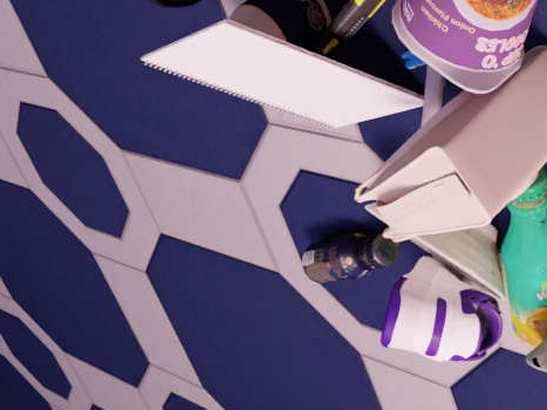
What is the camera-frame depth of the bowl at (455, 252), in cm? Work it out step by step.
Edge pixels: (412, 238), (505, 296)
Actual size across the view ≈ 11.5 cm
Size in the image = sqrt((505 - 412)^2 + (296 - 238)^2) = 110 px
Focal length ≈ 1070 px
Depth = focal length * actual size / size in the image = 1070 * 11.5 / 110 = 111.9 cm
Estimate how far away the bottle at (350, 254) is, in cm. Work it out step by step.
Edge pixels: (302, 265), (399, 246)
Actual size across the view ≈ 12.1 cm
Size in the image = sqrt((399 - 302)^2 + (265 - 246)^2) = 99 px
Depth = focal length * actual size / size in the image = 1070 * 12.1 / 99 = 130.8 cm
